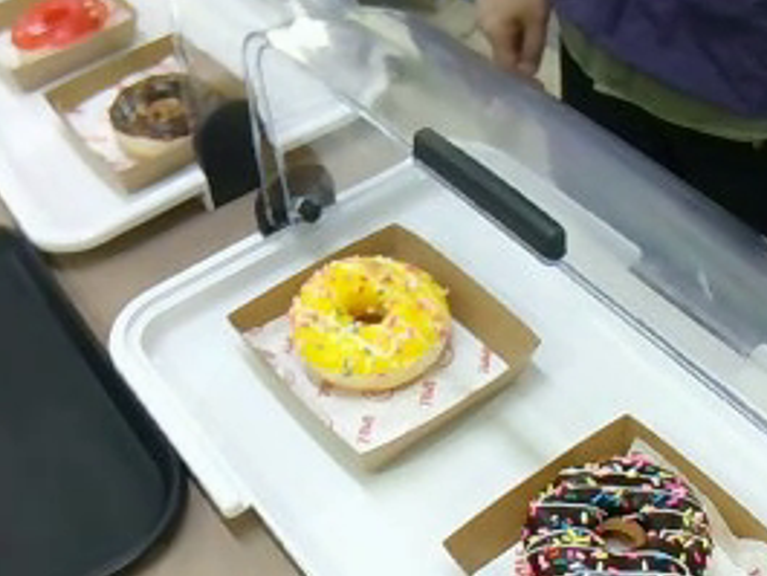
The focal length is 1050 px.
1. If this shot were printed on clear film and looked at from the back, would the crumb-topped donut at x=374, y=322 appear on the right or left of the chocolate donut at x=617, y=531?
Options: right | left
right
2. If the wrist rolled 180 degrees so the camera is upside down, would the crumb-topped donut at x=374, y=322 show up to the right or left of the chocolate donut at x=617, y=531?
Options: left | right
right
